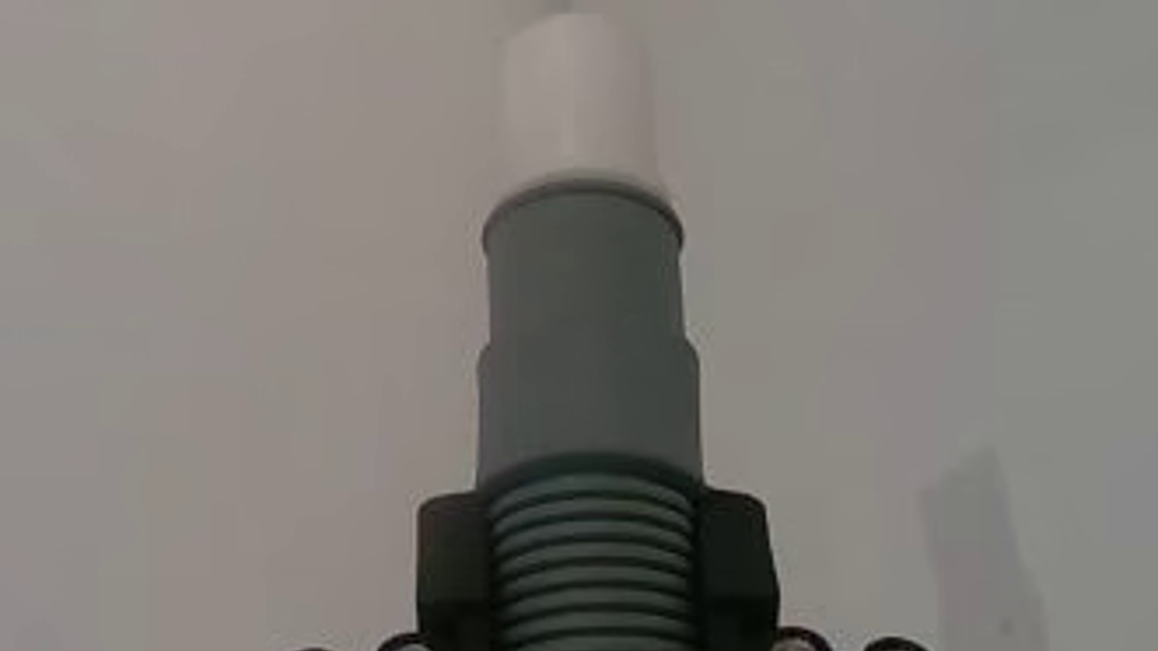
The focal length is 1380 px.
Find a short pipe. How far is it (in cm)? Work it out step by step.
Pixel: (582, 327)
Edges: (482, 428), (699, 420)
Span in pixels = sqrt((699 - 482)**2 + (428 - 420)**2) = 217 px
True span ~ 2.5 cm
Depth = focal length * true span / span in pixels = 1380 * 2.5 / 217 = 15.9 cm
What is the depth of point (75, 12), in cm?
43.6
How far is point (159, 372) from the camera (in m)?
0.421
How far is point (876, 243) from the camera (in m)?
0.284
